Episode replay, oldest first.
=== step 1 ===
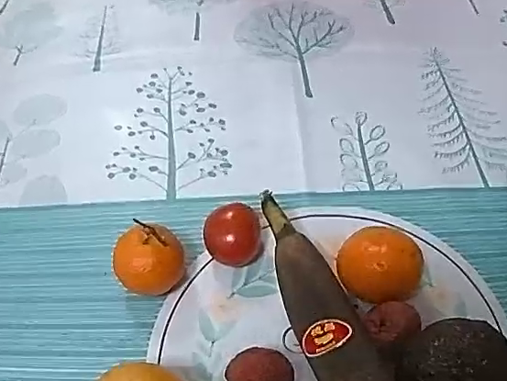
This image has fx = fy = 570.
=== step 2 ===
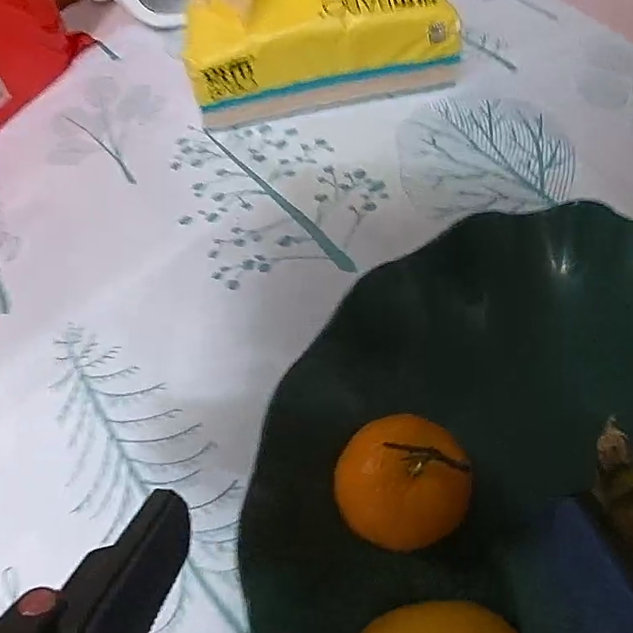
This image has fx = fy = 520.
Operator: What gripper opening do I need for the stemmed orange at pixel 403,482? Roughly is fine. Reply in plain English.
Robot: The span of the stemmed orange at pixel 403,482 from edge to edge is 38 mm.
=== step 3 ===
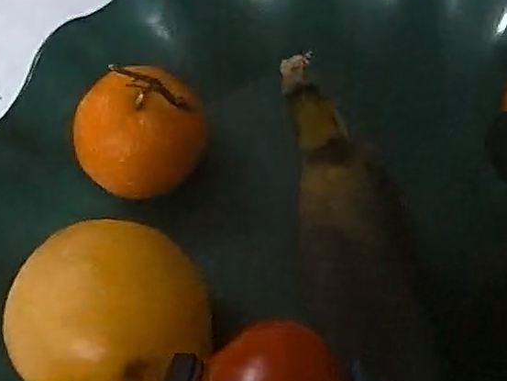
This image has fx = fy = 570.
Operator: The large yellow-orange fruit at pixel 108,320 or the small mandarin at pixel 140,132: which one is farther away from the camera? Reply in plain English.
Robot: Ranking the large yellow-orange fruit at pixel 108,320 and the small mandarin at pixel 140,132 by depth, the farther comes out as the small mandarin.
